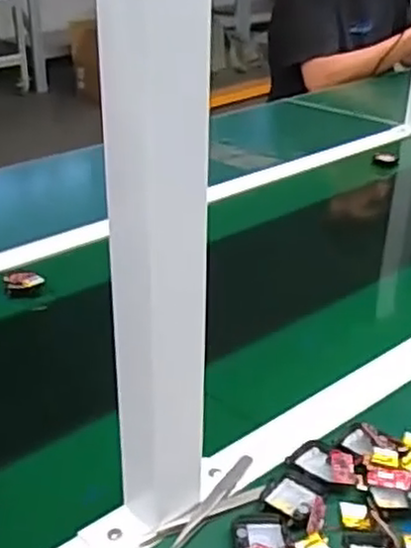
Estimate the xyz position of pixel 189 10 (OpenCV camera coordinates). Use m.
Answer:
(-0.008, -0.121, 0.342)

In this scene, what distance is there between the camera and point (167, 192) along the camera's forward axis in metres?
0.37

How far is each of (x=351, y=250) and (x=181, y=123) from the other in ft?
5.70

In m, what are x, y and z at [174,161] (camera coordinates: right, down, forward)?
(-0.016, -0.056, 0.366)

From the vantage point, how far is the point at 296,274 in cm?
204.0

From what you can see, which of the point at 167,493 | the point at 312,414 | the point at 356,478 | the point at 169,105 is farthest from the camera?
the point at 312,414

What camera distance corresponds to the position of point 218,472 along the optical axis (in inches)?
20.71

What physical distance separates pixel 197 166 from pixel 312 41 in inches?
55.63

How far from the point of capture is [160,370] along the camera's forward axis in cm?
41.2

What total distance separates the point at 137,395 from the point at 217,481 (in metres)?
0.12

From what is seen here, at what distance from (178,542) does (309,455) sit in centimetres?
13.0

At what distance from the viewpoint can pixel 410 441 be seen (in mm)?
544

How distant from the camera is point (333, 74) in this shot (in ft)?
5.58

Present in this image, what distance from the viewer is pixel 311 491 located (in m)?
0.50

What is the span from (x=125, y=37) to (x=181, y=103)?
0.135ft

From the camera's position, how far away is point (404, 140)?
4.268ft

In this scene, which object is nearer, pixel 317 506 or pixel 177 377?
pixel 177 377

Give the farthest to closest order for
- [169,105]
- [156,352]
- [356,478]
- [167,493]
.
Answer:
[356,478] > [167,493] > [156,352] > [169,105]

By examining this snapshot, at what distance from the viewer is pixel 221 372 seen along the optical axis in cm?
67.6

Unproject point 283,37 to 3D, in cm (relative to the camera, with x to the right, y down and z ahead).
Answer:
(18.1, -55.3, 175.0)

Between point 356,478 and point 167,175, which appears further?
point 356,478

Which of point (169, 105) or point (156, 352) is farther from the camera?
point (156, 352)

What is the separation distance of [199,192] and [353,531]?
254 mm
